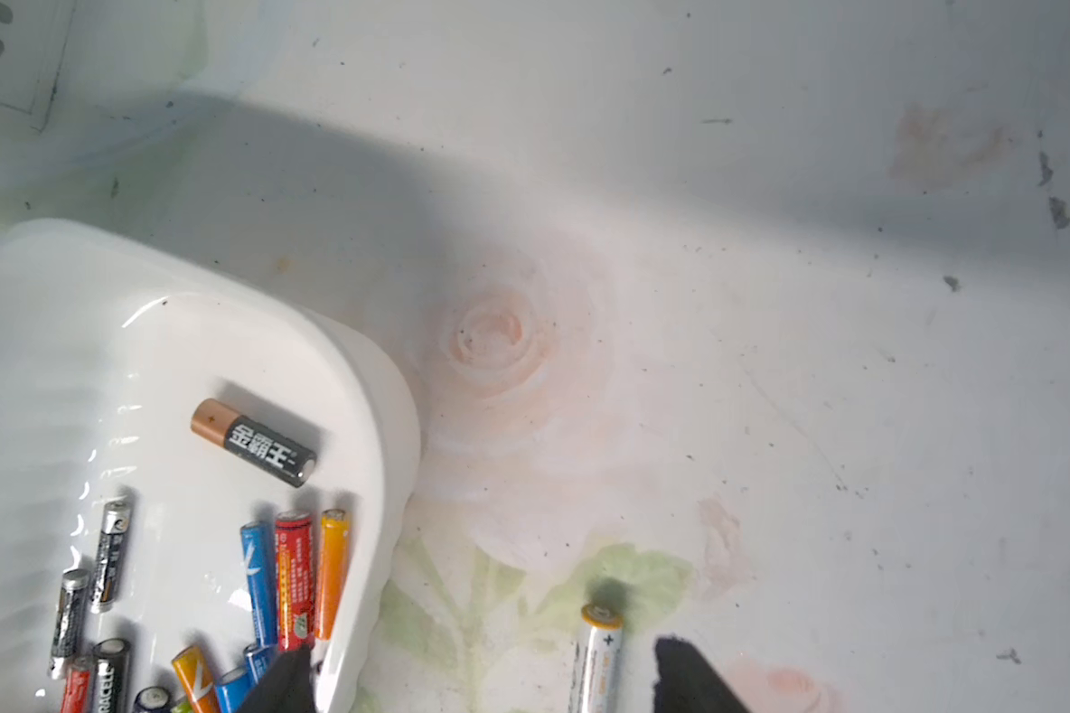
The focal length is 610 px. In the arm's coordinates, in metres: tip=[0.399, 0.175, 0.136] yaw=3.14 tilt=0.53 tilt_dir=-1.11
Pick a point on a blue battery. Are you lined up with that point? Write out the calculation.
Blue battery: at (258, 535)
Going straight down, the gripper lands at: (558, 475)
Offset right in the image: about -0.115 m
Offset up in the image: about -0.028 m
Image right, in the arm's axes = (cos(yaw), sin(yaw)) = (cos(3.14), sin(3.14)) = (-1.000, 0.002)
Image up, in the arm's axes = (-sin(yaw), cos(yaw)) = (-0.002, -1.000)
Move = offset right * image right + offset up * image up = -0.115 * (-1.000, 0.002) + (-0.028) * (-0.002, -1.000) = (0.115, 0.028) m
Target = tip + move = (0.399, 0.175) + (0.115, 0.028) = (0.514, 0.203) m
Distance to move = sqrt(0.115^2 + 0.028^2) = 0.118 m
Lined up (within 0.02 m)? 0.118 >= 0.02, so no
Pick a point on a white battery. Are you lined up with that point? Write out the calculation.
White battery: at (602, 625)
Going straight down, the gripper lands at: (558, 475)
Offset right in the image: about 0.016 m
Offset up in the image: about -0.043 m
Image right, in the arm's axes = (cos(yaw), sin(yaw)) = (cos(3.14), sin(3.14)) = (-1.000, 0.002)
Image up, in the arm's axes = (-sin(yaw), cos(yaw)) = (-0.002, -1.000)
Move = offset right * image right + offset up * image up = 0.016 * (-1.000, 0.002) + (-0.043) * (-0.002, -1.000) = (-0.016, 0.043) m
Target = tip + move = (0.399, 0.175) + (-0.016, 0.043) = (0.383, 0.218) m
Distance to move = sqrt((-0.016)^2 + 0.043^2) = 0.046 m
Lined up (within 0.02 m)? 0.046 >= 0.02, so no
